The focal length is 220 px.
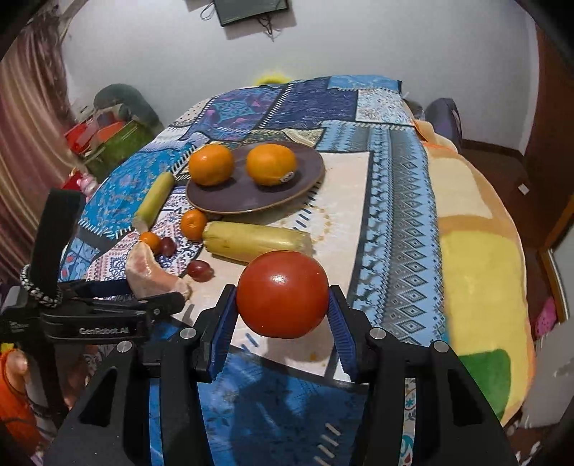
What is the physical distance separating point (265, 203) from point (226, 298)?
166mm

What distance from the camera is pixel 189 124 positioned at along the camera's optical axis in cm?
50.7

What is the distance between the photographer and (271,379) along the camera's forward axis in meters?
0.141

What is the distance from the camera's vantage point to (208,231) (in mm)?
214

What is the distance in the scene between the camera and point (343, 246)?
0.209 meters

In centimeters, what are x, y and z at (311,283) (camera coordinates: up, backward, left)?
(-2.2, -10.4, -1.5)

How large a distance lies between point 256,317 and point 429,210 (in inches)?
8.63

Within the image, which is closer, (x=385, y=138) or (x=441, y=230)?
(x=441, y=230)

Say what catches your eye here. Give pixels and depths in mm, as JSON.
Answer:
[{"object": "green basket", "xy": [115, 143], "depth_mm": 1081}, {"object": "patterned blue patchwork cloth", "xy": [387, 179], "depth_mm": 248}, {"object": "red tomato", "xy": [283, 294], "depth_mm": 100}]

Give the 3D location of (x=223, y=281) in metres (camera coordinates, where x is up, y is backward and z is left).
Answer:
(-0.042, -0.205, 0.054)

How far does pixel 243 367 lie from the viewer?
149mm

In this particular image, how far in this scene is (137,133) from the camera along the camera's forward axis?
1.249 m

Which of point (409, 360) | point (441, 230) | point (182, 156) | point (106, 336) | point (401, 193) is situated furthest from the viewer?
point (182, 156)

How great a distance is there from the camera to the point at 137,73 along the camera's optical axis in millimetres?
1003

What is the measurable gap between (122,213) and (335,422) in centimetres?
43.2

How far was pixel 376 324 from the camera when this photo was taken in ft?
0.501

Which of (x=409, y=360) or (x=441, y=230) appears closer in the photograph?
(x=409, y=360)

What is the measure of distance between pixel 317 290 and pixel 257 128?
43.9 cm
